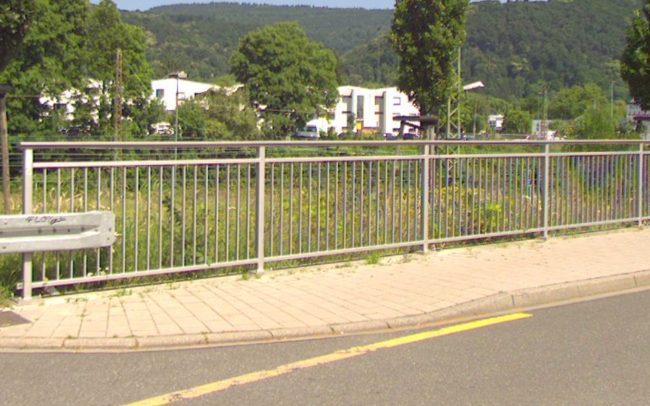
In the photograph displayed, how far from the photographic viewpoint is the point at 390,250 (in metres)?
10.1

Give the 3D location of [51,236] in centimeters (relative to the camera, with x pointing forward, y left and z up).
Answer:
(651, 232, -28)

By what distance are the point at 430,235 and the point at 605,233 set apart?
2.56m

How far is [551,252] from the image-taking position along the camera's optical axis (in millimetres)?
9770

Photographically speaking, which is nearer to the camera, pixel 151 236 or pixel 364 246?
pixel 151 236

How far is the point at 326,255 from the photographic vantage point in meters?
9.23

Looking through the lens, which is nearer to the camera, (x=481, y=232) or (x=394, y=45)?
(x=481, y=232)

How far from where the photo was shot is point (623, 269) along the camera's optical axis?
28.9 feet

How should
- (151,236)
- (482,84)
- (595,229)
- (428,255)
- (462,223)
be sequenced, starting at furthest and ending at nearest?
(482,84) → (595,229) → (462,223) → (428,255) → (151,236)

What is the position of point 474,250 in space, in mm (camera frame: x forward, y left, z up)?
(9866, -1727, -517)

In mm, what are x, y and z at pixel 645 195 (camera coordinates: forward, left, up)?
(15059, -5564, 182)

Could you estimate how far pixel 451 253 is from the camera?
9.71m

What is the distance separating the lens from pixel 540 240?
1098cm

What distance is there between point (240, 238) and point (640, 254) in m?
4.79

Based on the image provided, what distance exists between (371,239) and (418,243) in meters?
0.61

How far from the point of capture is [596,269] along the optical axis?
877 centimetres

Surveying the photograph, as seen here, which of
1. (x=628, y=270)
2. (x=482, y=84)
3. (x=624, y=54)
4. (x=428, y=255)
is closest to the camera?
(x=628, y=270)

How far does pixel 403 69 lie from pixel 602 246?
404cm

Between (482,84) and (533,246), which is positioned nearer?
(533,246)

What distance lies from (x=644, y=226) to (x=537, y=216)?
2211mm

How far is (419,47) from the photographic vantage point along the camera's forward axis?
12.5 metres

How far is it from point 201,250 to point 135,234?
148 cm

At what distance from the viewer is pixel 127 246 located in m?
7.33
